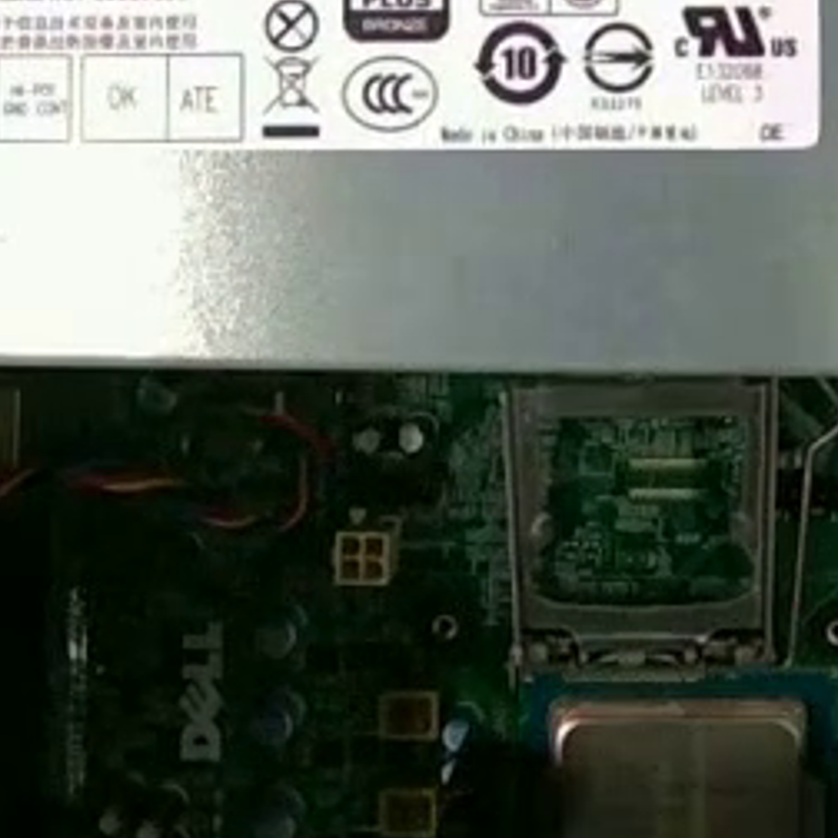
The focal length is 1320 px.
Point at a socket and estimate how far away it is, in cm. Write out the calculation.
Pixel: (640, 517)
Edges: (514, 525), (770, 521)
Apparent size = sqrt((770 - 514)**2 + (525 - 521)**2) = 256 px
Real size ~ 4.8 cm
Depth = focal length * real size / apparent size = 1320 * 4.8 / 256 = 24.8 cm
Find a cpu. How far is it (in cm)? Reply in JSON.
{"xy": [680, 829], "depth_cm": 15.1}
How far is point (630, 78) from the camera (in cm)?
11.0
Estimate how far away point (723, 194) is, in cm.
11.0
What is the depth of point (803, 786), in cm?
15.0
